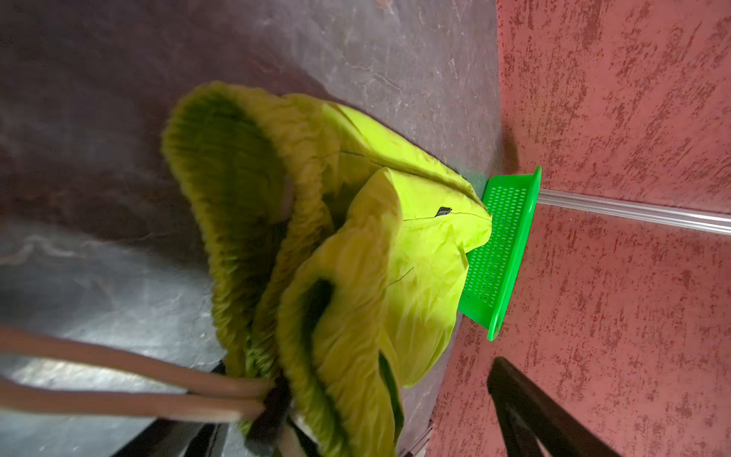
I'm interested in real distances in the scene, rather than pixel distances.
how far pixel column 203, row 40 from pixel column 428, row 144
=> About 245mm.
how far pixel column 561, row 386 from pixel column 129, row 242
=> About 917mm.
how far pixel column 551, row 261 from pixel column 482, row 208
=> About 531mm.
